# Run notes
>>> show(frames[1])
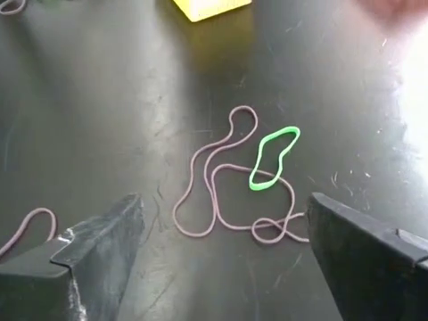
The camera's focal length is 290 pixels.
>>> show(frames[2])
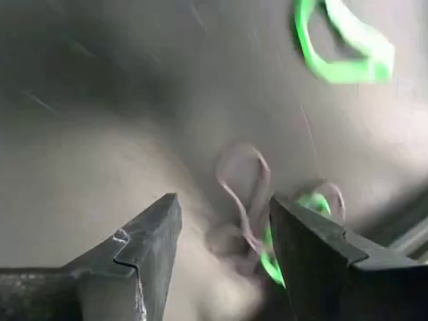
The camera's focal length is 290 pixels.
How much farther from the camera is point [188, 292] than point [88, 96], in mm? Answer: 89 millimeters.
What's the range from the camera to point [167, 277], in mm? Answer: 88 millimeters.
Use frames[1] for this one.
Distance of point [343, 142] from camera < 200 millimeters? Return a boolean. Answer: False
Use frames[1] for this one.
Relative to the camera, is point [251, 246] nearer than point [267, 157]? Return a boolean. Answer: True
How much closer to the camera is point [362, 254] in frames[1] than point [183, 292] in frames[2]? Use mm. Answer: 153 millimeters.
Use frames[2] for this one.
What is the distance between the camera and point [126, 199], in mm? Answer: 176 millimeters.
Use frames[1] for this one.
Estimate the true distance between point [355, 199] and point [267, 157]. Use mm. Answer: 82 millimeters.
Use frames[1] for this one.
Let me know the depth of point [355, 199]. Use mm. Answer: 253 millimeters.
